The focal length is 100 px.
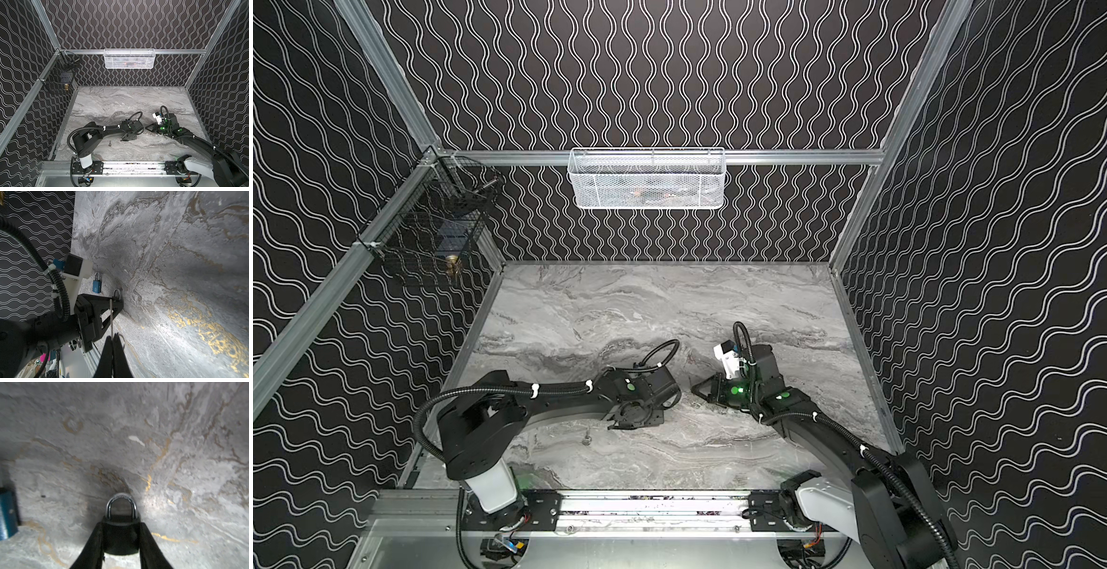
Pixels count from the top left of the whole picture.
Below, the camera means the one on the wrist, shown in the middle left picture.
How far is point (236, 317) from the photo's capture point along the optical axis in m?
0.12

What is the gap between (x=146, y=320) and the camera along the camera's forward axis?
7.63 inches

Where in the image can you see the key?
(111,319)

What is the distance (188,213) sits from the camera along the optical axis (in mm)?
147

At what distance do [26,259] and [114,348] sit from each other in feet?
2.34

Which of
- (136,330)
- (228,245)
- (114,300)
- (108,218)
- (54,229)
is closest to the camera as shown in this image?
(228,245)

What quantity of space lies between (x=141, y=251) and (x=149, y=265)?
0.109 feet

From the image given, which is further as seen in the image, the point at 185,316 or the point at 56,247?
the point at 56,247

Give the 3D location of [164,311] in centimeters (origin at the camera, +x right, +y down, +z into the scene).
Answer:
(5.9, 3.9, 17.0)

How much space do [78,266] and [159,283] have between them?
13.4cm

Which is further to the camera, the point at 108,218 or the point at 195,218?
the point at 108,218

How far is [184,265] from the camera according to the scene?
0.15 metres

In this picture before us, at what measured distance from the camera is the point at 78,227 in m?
0.50

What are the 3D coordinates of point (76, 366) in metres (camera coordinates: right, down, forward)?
(-0.219, 0.345, 0.453)

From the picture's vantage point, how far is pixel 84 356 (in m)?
0.38

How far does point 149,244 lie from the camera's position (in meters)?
0.19

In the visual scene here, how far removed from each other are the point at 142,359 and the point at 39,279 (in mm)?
680

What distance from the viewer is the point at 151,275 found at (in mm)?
187
